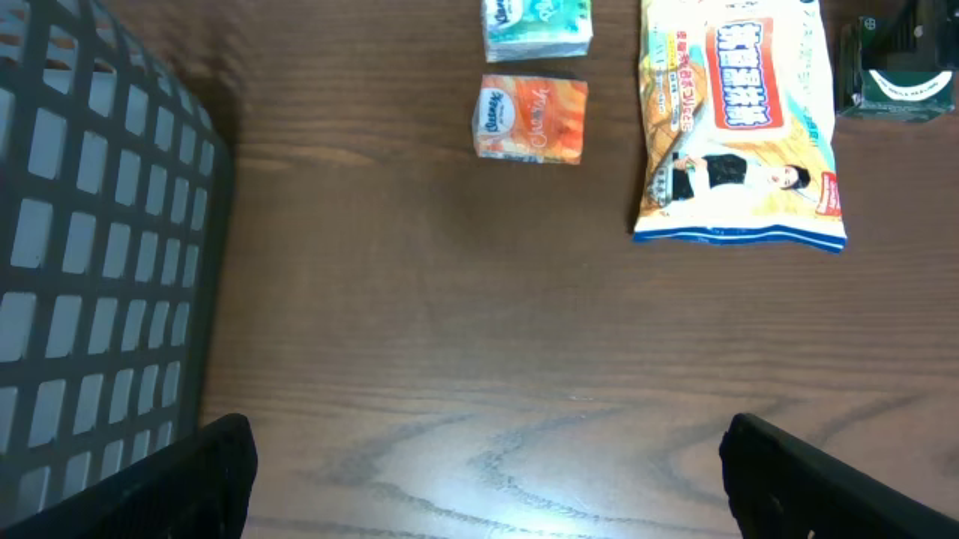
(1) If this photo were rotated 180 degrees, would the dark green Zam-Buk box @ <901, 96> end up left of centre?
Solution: yes
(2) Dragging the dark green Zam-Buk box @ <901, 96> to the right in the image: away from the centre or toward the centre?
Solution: away from the centre
